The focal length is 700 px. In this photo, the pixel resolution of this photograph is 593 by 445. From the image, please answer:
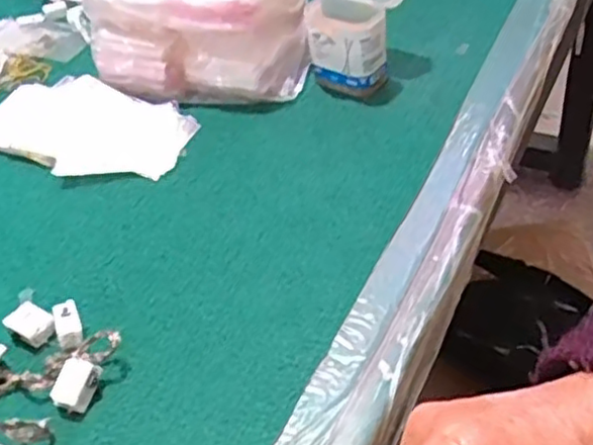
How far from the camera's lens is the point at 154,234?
50.9cm

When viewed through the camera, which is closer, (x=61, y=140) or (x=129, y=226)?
(x=129, y=226)

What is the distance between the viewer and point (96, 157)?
1.873ft

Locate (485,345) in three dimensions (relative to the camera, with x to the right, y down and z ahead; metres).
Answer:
(0.218, 0.142, 0.800)

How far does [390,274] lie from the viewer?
1.489 feet

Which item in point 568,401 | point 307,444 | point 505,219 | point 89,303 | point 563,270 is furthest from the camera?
point 505,219

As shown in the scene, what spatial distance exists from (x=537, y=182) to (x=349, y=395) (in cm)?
105.1

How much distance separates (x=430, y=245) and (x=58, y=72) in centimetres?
42.8

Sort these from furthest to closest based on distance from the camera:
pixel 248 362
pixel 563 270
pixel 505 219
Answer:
pixel 505 219 > pixel 563 270 > pixel 248 362

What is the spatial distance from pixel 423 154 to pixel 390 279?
0.13 metres

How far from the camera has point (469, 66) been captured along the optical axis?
613 mm

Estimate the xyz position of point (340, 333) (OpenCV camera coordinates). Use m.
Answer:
(0.027, 0.067, 0.425)

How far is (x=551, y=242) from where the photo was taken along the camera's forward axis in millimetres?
991

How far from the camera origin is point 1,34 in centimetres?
75.6

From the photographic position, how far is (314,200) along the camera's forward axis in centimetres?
51.1

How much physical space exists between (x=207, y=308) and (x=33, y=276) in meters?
0.13

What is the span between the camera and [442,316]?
1.452ft

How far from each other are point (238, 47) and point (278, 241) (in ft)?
0.61

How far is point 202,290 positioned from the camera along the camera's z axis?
465 millimetres

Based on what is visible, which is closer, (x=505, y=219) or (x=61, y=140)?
(x=61, y=140)

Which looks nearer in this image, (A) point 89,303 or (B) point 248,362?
(B) point 248,362

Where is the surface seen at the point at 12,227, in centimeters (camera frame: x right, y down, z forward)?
(-21.2, 0.3, 53.2)

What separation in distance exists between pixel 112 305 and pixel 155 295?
1.09 inches
